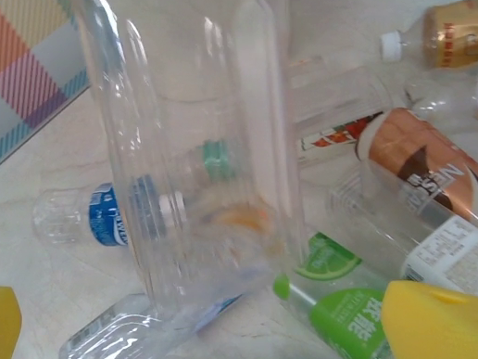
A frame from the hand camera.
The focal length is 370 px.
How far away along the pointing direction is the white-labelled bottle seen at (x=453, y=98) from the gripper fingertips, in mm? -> About 228mm.
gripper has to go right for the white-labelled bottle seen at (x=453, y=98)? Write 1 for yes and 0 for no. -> 1
